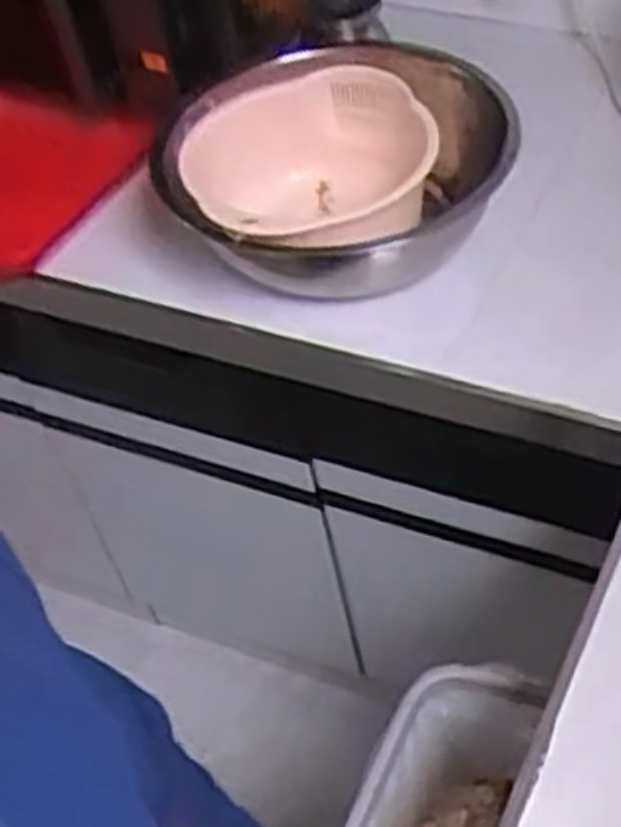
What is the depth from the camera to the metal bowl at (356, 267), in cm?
108.7
